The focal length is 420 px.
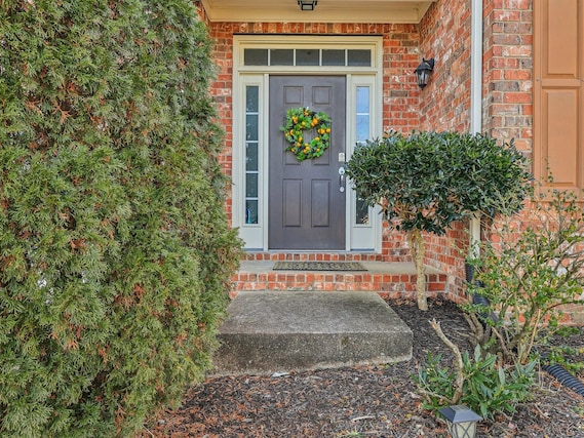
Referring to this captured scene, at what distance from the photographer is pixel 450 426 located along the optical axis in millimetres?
1372

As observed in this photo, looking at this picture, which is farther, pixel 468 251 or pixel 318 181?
pixel 318 181

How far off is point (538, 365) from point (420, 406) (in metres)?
0.69

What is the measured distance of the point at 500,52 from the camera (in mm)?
2891

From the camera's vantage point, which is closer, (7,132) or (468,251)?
(7,132)

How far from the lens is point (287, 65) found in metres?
4.54

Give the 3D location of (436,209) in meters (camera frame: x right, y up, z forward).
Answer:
(0.99, 0.06, 2.83)

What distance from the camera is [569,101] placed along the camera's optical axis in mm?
2877

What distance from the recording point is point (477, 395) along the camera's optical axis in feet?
4.93

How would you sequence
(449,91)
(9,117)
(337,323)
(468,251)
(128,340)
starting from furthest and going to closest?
1. (449,91)
2. (468,251)
3. (337,323)
4. (128,340)
5. (9,117)

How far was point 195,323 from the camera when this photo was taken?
4.78 feet

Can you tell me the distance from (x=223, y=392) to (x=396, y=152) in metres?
1.80

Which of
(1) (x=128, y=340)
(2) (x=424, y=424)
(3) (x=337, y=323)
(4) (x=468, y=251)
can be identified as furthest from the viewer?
(4) (x=468, y=251)

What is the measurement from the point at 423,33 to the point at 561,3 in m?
1.60

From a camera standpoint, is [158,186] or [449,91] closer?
[158,186]

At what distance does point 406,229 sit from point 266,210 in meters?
1.95

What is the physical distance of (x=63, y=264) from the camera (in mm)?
1080

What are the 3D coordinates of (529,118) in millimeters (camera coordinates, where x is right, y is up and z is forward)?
(1669, 708, 2901)

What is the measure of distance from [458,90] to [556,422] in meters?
2.63

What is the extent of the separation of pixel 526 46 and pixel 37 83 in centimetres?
305

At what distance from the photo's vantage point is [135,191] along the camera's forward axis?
1309 millimetres

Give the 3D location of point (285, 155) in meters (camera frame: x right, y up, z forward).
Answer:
(-0.07, 0.70, 4.63)

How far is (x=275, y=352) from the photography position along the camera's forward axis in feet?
6.91
